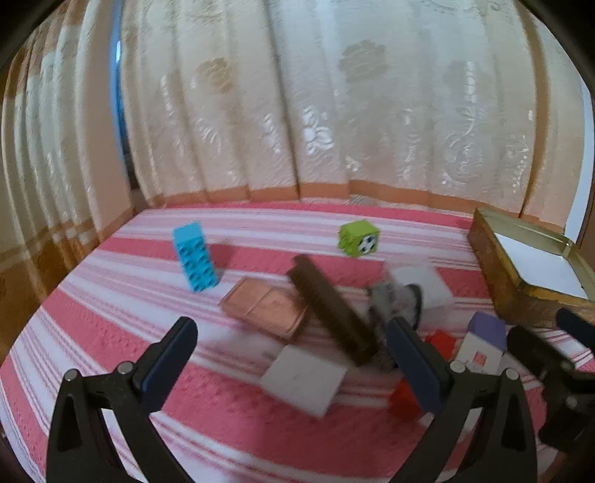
### The pink striped bedspread seen at column 112, row 297 and the blue brick seen at column 195, row 256: distance? I need it in mm.
That's roughly 140 mm.

### The brown bar seen at column 333, row 307 and the spot at column 215, row 428: distance? I need it in mm.
That's roughly 118 mm.

### The white box seen at column 303, row 379 and the copper flat case seen at column 266, row 307: distance? I need it in mm.
That's roughly 72 mm.

### The spot at column 432, row 198 and the spot at column 223, row 261: distance? I need it in mm.
That's roughly 381 mm.

### The spot at column 334, row 410 and the spot at column 189, row 246: distance? I need it in mm.
That's roughly 185 mm.

### The spot at column 191, row 148 and the spot at column 446, row 187: distance? I need it in mm.
That's roughly 497 mm.

### Camera distance of the white box seen at column 303, row 379? I need it in mm.
121 mm, roughly.

### Does the camera see the pink striped bedspread seen at column 112, row 297 at a greater distance than the brown bar seen at column 333, row 307? Return a boolean.
True

